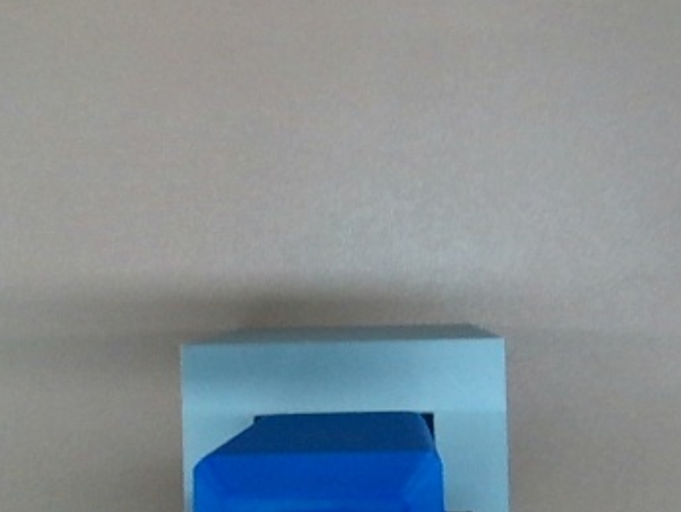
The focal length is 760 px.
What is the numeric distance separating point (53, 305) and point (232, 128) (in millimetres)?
96

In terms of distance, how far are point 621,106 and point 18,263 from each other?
0.238m

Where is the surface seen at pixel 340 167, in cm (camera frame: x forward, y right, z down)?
(28.9, 0.0, -3.3)

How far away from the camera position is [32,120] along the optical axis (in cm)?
29.6

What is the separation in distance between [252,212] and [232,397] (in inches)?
4.17

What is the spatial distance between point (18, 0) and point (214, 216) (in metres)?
0.113

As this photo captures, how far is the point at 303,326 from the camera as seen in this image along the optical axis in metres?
0.287

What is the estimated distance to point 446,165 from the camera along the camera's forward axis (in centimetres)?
28.7

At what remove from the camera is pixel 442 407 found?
0.197 metres

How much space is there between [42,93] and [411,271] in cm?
15.7

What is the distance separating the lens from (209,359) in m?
0.199

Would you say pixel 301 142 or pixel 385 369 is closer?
pixel 385 369

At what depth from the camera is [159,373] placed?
0.949ft

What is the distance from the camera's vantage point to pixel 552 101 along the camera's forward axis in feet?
0.939

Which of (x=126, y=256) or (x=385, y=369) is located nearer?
(x=385, y=369)

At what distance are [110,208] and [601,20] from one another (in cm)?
20.1

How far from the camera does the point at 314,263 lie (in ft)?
0.946

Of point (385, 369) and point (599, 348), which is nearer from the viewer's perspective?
point (385, 369)

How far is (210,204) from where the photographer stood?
29.1 centimetres

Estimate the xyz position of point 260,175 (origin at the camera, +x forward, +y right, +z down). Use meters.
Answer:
(0.291, -0.030, -0.030)

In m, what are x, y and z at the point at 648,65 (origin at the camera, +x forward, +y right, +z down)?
(0.285, 0.118, -0.073)
